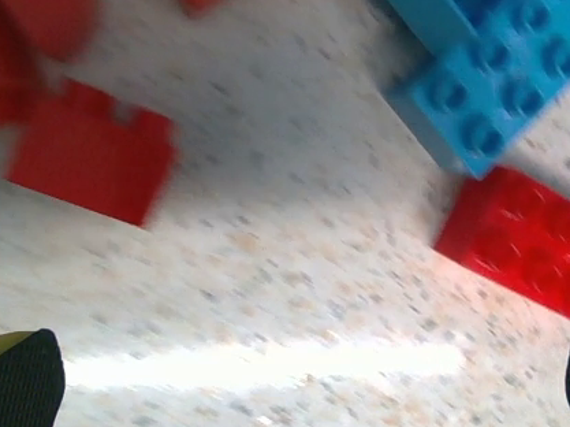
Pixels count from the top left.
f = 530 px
Should the gripper go up or down in the frame to retreat from the blue brick at (466, 106)? Format: JSON -> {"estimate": "down"}
Quick one: is the blue brick at (466, 106) right or left of the gripper in the frame? Format: JSON -> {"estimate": "right"}
With fingertips that can travel 6 cm in a straight line, would the gripper fail to reach the red lego at (513, 229)? Format: JSON -> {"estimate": true}
